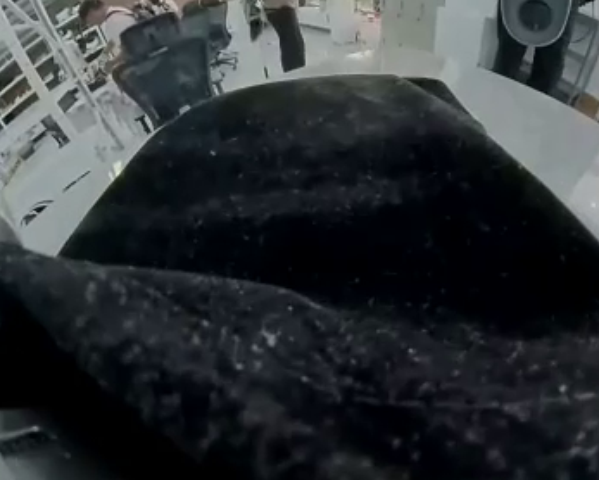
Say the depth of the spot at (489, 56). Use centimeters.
151.5 cm, roughly.
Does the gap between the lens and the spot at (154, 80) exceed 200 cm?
no
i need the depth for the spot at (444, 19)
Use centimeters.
Roughly 160.0 cm.
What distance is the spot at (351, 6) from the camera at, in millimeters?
Depth: 2811 mm.
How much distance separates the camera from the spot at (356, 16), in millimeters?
Approximately 2907 mm.
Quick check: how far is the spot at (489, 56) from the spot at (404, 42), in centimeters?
My estimate is 98.1 cm.
